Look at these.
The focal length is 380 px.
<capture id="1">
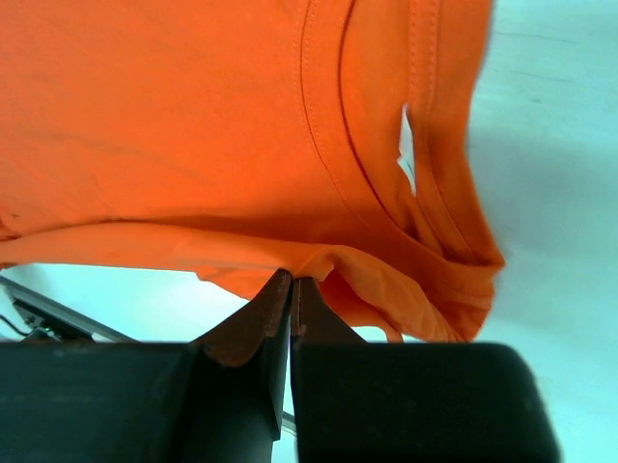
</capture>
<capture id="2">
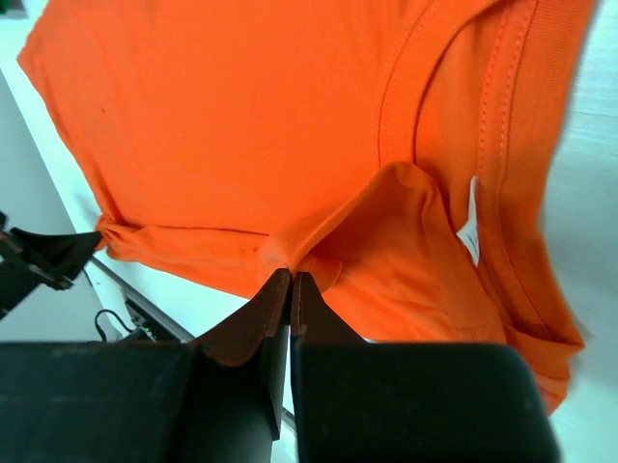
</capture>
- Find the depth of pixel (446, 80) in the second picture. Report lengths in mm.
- 169 millimetres
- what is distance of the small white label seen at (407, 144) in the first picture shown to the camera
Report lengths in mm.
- 171 millimetres
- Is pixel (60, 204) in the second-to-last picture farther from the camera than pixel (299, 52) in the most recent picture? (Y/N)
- Y
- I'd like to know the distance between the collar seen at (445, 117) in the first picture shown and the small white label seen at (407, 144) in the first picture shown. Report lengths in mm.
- 23 millimetres
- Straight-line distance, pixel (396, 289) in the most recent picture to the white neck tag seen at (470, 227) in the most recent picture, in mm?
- 92 millimetres
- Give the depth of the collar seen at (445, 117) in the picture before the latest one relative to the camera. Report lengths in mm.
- 173 millimetres
